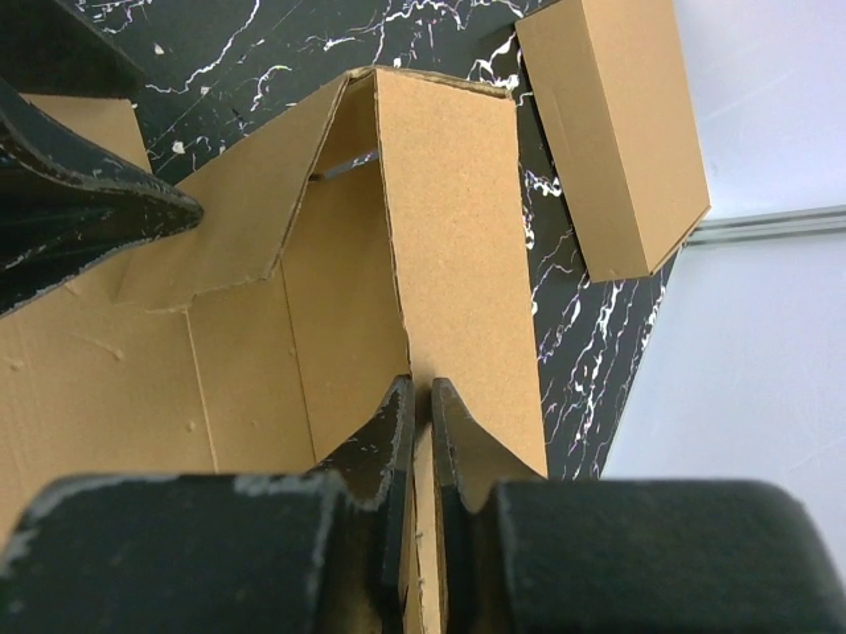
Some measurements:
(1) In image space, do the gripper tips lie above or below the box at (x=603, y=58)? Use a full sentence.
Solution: The gripper tips appear below the box at (x=603, y=58) in the image.
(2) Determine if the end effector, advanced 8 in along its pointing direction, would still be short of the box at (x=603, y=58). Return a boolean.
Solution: True
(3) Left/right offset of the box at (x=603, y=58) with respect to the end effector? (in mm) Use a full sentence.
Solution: The horizontal offset in the image from the tool tip to the box at (x=603, y=58) is 152 mm to the right.
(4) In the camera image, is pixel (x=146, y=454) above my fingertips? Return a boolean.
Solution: False.
